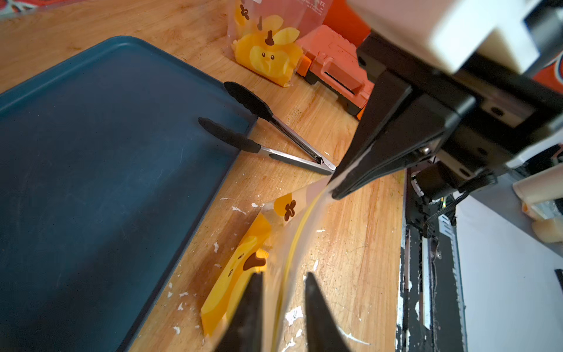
How far are the tips of the gripper jaws from the blue tray located at <114, 169>?
26.2 centimetres.

